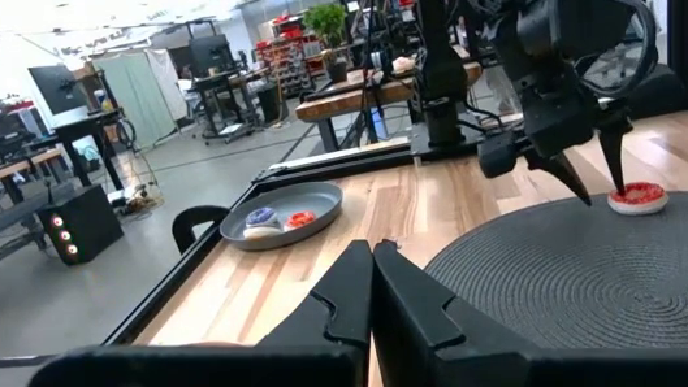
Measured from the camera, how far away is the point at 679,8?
64.1 centimetres

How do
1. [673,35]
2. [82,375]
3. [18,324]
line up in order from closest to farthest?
[82,375] < [673,35] < [18,324]

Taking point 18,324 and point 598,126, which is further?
point 18,324

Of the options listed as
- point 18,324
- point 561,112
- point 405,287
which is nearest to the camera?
point 405,287

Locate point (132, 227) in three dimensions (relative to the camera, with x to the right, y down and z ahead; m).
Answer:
(-1.854, 0.300, 3.639)

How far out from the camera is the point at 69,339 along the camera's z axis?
2.195m

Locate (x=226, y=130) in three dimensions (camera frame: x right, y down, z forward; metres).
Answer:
(-1.396, -0.753, 4.992)

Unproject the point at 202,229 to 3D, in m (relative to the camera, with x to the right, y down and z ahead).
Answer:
(-0.243, 0.061, 0.719)

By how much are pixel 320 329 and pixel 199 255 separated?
0.604m

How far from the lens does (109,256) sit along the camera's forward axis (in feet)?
10.331

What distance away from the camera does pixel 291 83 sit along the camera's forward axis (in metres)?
4.692

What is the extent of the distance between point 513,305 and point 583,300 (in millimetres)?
55

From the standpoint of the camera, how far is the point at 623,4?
0.339 metres

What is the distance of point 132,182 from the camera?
413.8 centimetres

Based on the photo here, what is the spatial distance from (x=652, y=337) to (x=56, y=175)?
4.270m

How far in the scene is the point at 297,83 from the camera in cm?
467.5

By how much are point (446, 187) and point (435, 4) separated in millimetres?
276

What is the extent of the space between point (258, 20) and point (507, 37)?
5.323 m

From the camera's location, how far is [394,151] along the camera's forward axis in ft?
2.682

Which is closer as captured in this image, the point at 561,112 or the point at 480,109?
the point at 561,112

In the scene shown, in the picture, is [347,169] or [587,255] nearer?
[587,255]

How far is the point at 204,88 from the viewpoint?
16.012 feet

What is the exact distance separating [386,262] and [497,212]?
1.542ft
